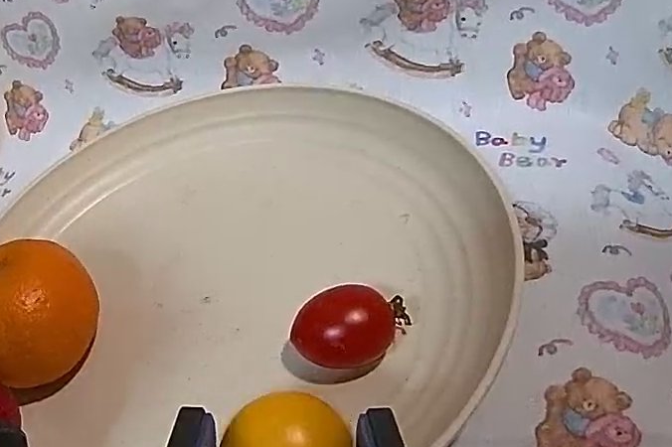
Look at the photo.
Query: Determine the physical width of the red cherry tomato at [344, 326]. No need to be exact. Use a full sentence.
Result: A grasp on the red cherry tomato at [344, 326] requires a jaw opening of about 3 cm.
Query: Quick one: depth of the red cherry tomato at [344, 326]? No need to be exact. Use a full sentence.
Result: The distance between the lens and the red cherry tomato at [344, 326] is 16 cm.
